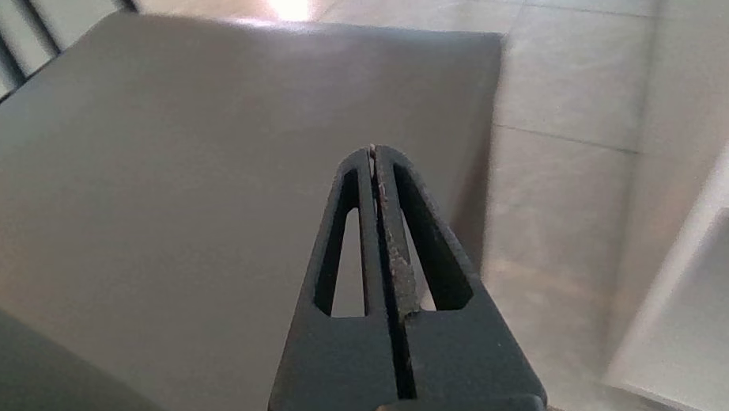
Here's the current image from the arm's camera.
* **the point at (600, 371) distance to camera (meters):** 0.804
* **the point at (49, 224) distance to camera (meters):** 0.308
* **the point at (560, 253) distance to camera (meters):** 0.947
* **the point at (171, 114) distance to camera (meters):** 0.368
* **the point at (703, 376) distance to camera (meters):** 0.656
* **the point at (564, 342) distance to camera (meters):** 0.838
